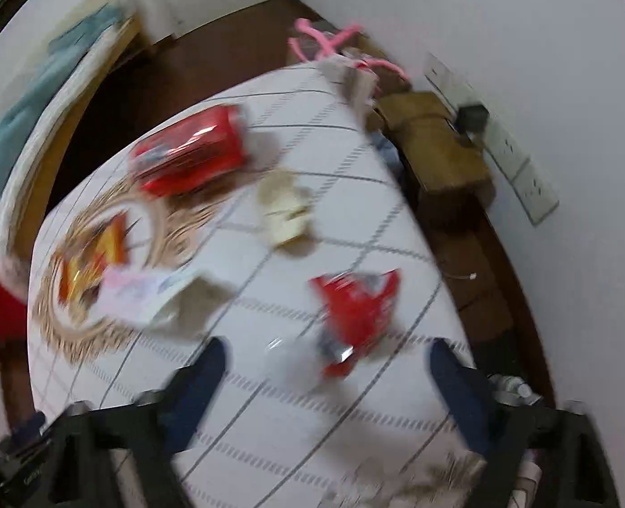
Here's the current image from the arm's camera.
Question: The spot at (254,353) and the cardboard box located at (437,149): how much farther off is the second one?
[A] 95.7 centimetres
[B] 15.7 centimetres
[C] 28.6 centimetres
[D] 52.4 centimetres
Answer: C

Question: In this image, is the spot at (369,55) over 50 centimetres away from the camera?
[A] No
[B] Yes
Answer: B

Question: Next, the distance between the cardboard box located at (437,149) and the crumpled red wrapper located at (356,315).
[A] 78.5 centimetres
[B] 45.4 centimetres
Answer: B

Question: How far does the crumpled red wrapper located at (356,315) lie from the point of view of this shot?
[A] 13.9 centimetres
[B] 26.3 centimetres
Answer: A

Question: Say whether the spot at (297,435) sits closer to the lens than the wall power strip located at (518,167) does.
[A] Yes
[B] No
Answer: A

Question: Is the spot at (227,203) at a shallower depth than the spot at (118,98)?
[A] No
[B] Yes
Answer: B

Question: The spot at (263,149) or the spot at (165,294): which one is nearer the camera?
[A] the spot at (263,149)
[B] the spot at (165,294)
Answer: B

